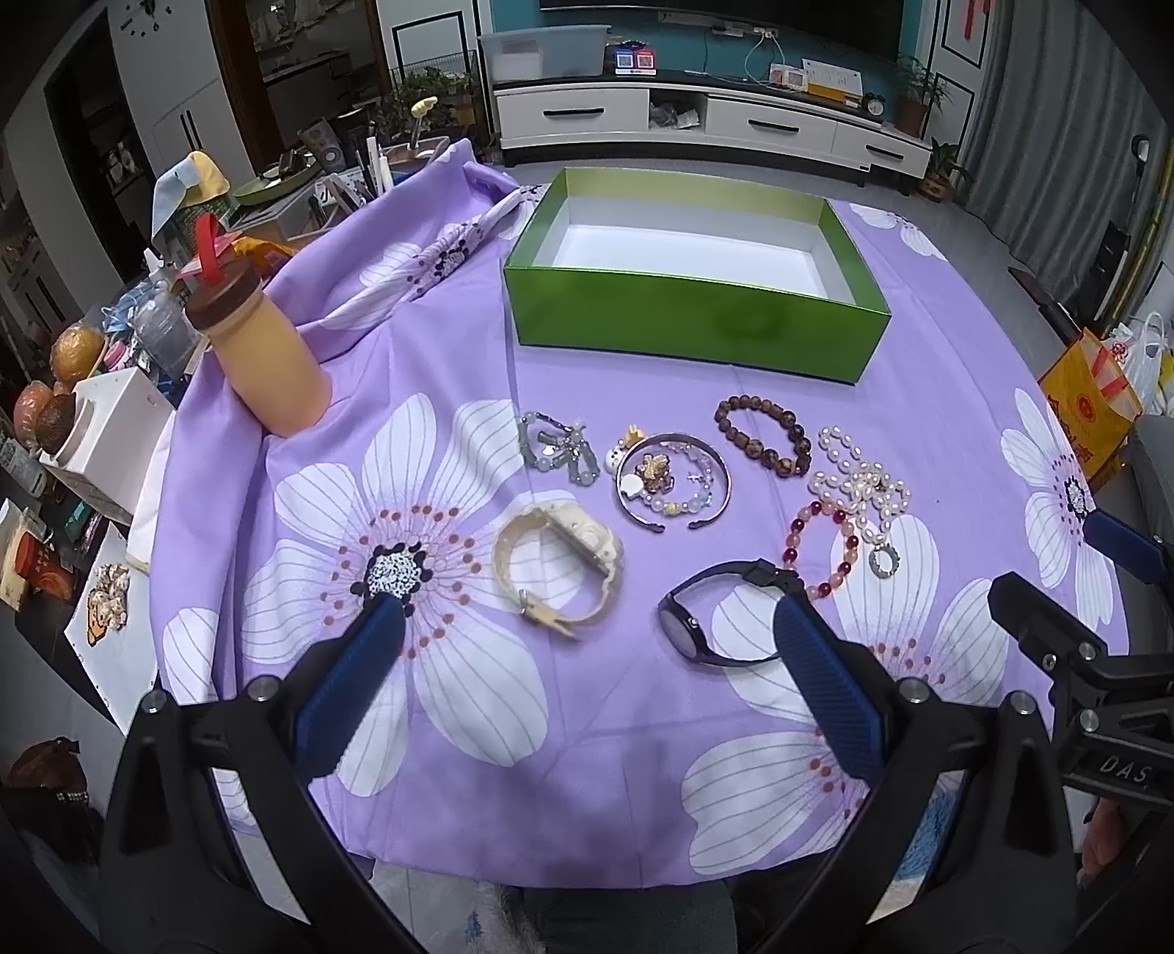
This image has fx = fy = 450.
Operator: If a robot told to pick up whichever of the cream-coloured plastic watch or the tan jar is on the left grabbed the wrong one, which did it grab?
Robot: The cream-coloured plastic watch.
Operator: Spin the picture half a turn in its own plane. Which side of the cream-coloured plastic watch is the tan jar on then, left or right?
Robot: Right.
